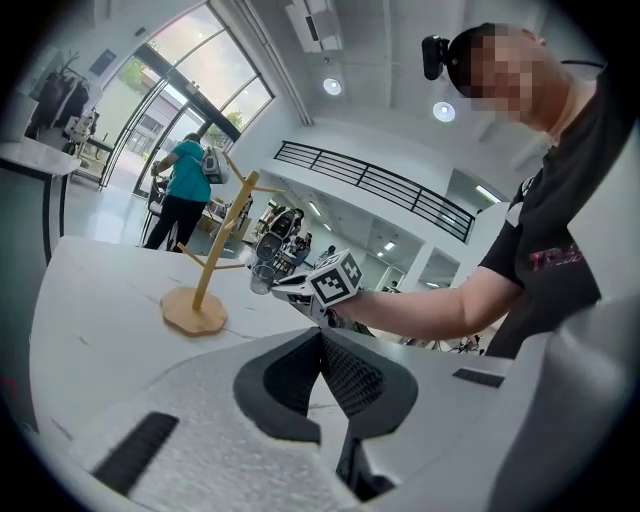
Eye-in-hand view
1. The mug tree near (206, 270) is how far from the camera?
0.27 m
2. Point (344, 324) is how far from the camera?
0.31 m
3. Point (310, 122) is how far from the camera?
4.20 m
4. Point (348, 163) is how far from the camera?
3.71 m
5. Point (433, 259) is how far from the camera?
3.11 m
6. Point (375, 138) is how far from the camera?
3.49 m
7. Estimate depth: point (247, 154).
3.68 m
